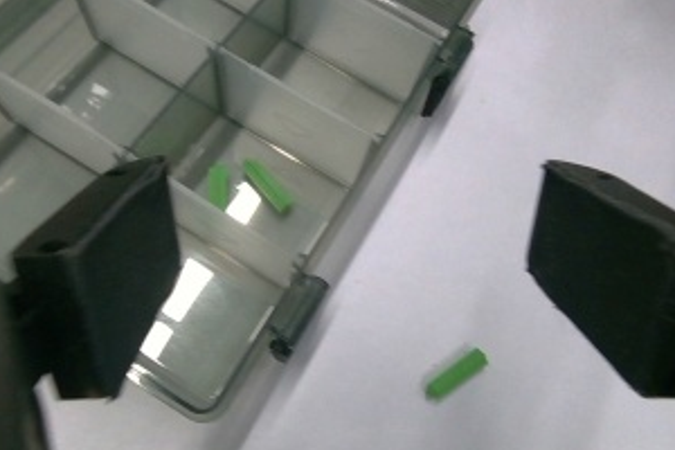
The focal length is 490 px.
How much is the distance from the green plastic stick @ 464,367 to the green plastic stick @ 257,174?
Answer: 10.5 centimetres
